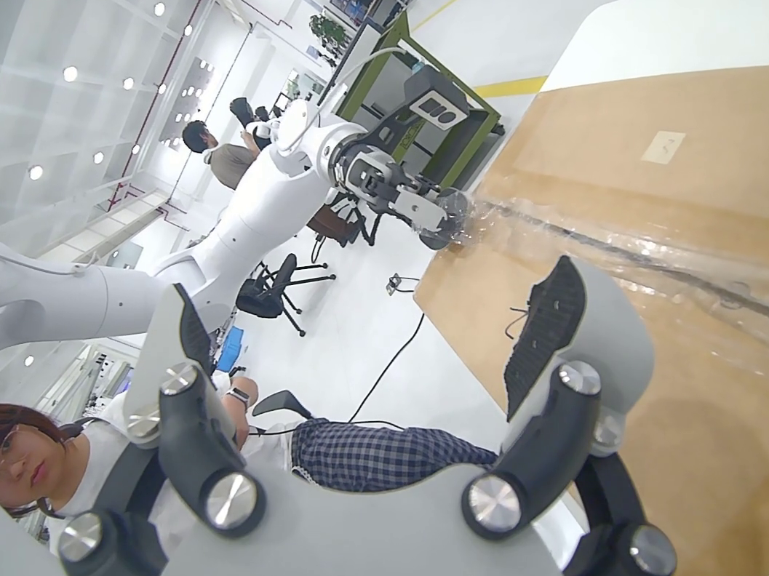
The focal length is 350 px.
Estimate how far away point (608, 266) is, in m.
0.200
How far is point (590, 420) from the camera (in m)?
0.069
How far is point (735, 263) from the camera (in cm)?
14.4
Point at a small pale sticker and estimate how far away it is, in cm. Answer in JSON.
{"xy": [666, 142], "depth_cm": 19.7}
